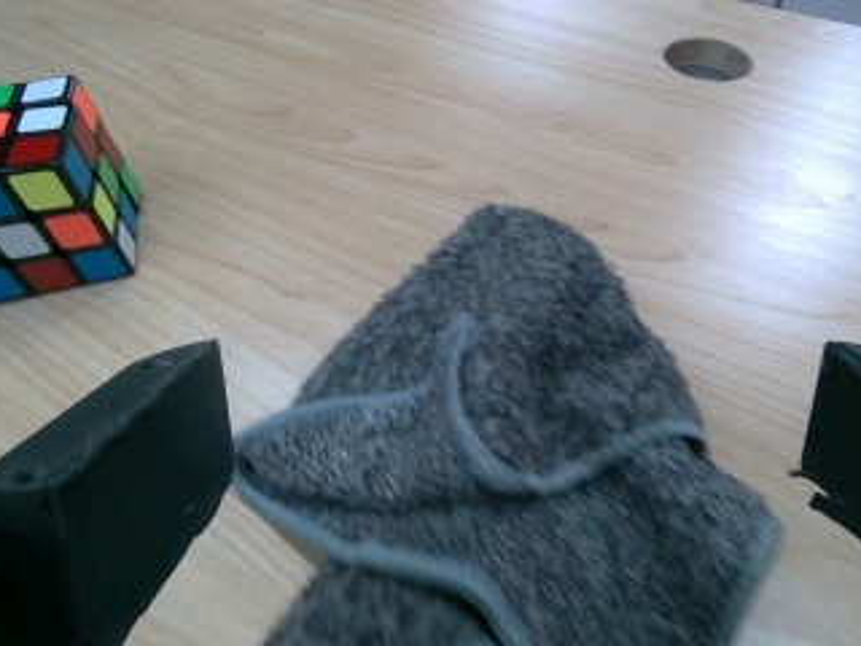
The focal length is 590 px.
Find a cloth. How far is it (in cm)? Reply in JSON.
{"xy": [517, 445], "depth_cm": 15.0}
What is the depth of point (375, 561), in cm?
13.8
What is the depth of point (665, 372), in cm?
17.9
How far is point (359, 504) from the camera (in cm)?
14.8
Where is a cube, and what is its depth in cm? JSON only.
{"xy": [17, 184], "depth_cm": 19.3}
